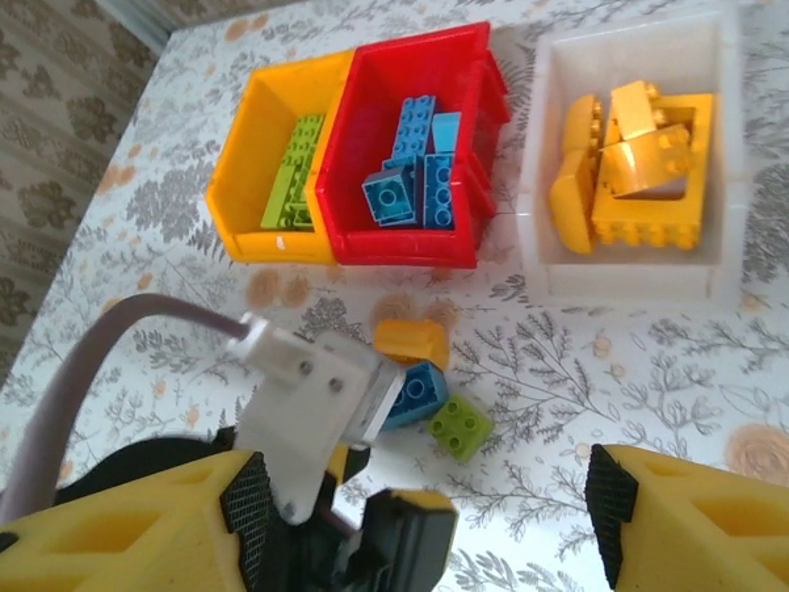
When the white bin seen at <629, 278> and the yellow bin seen at <247, 160> are compared, the object farther from the robot's fingertips is the yellow bin.
The horizontal direction the red bin seen at <393, 243> must move in the image to reach the yellow bin seen at <247, 160> is left.
